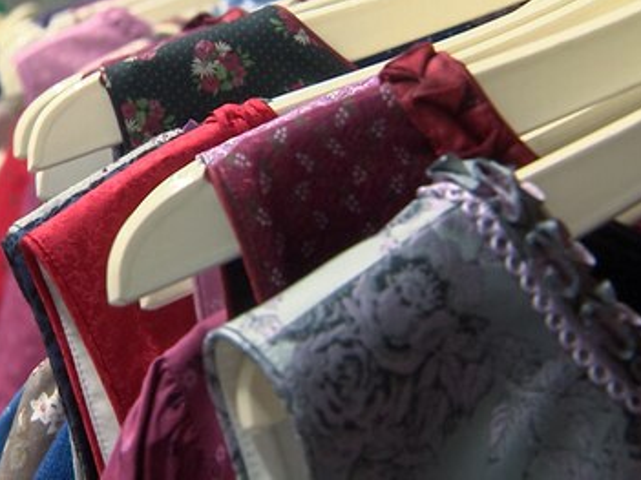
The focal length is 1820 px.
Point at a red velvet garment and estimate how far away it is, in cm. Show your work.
Pixel: (88, 267)
Endpoints: (95, 464), (223, 106)
Apparent size = √((223 - 95)² + (464 - 106)²) = 380 px
True size ≈ 21.9 cm
Depth = focal length × true size / apparent size = 1820 × 21.9 / 380 = 104.9 cm
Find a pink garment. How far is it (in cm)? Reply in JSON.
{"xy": [8, 345], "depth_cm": 151.0}
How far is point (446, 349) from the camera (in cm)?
93.9
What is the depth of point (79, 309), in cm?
105.6
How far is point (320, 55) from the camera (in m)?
1.169
